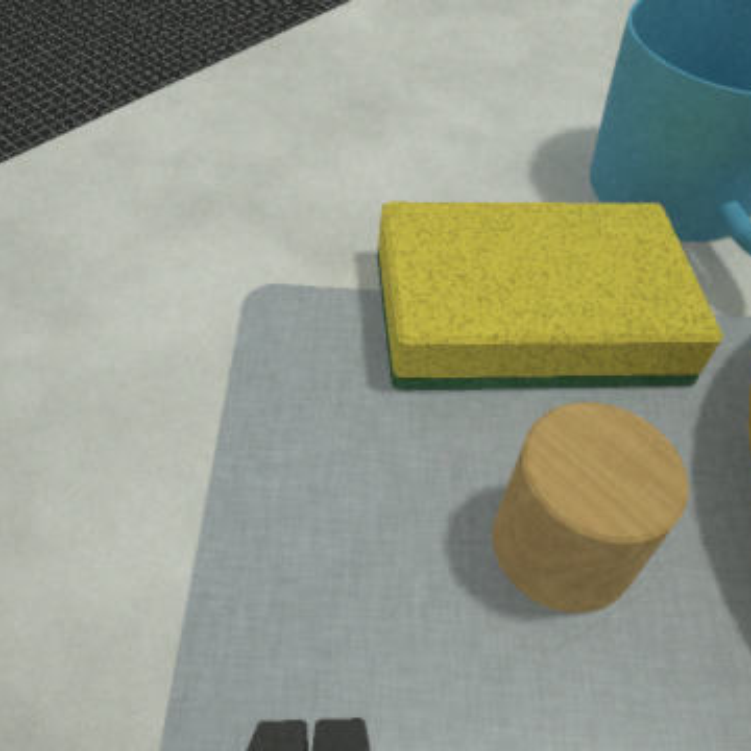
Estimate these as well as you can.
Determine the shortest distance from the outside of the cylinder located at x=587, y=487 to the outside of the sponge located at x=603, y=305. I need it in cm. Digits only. 3.8
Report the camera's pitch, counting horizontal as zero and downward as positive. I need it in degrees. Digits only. 50
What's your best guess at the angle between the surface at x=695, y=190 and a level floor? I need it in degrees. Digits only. 86
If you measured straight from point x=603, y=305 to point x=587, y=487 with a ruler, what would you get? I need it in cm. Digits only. 8.9
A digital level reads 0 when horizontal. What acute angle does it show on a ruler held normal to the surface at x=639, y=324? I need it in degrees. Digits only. 88
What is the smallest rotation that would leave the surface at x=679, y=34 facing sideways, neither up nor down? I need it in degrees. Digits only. 3
